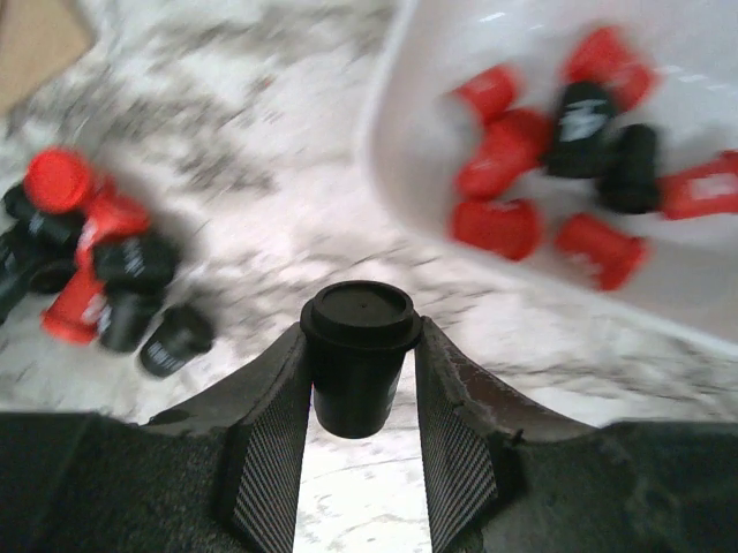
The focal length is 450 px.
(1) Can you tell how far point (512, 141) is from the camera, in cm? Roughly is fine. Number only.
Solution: 23
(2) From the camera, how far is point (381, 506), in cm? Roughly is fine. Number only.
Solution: 29
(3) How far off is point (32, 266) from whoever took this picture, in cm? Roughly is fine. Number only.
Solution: 27
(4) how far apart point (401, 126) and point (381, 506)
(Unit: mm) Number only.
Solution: 240
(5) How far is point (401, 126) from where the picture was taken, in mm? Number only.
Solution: 281
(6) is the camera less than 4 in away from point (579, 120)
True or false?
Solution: False.
